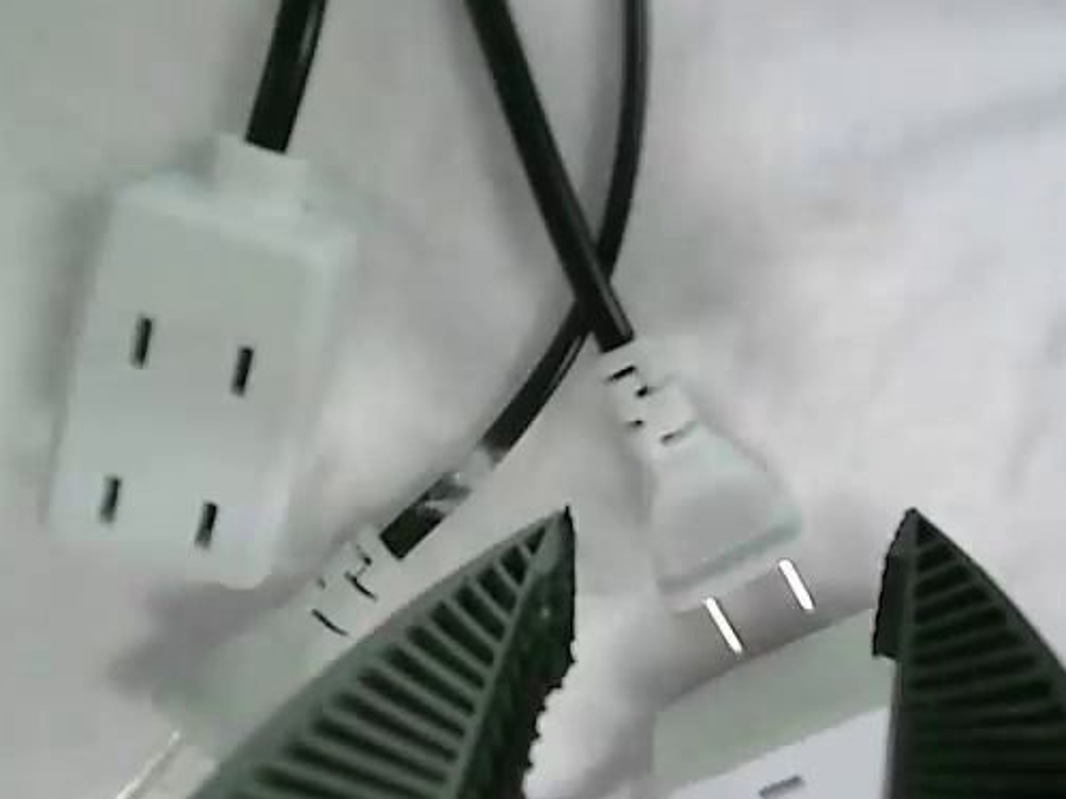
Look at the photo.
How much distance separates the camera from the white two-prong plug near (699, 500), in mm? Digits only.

147

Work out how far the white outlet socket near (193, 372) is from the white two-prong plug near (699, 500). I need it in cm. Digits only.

7.3

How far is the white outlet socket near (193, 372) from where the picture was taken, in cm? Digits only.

12.6

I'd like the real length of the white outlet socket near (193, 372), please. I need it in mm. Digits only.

58

